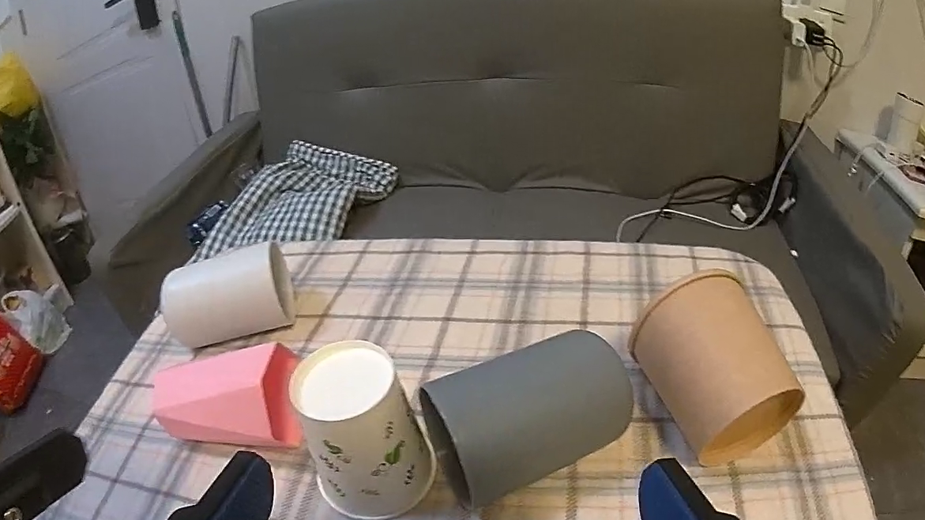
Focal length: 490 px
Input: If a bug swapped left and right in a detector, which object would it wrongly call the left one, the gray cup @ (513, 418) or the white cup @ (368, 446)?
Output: The gray cup.
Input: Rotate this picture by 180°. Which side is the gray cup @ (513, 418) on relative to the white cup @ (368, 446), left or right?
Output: Left.
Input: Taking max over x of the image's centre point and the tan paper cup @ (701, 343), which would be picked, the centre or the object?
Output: The object.
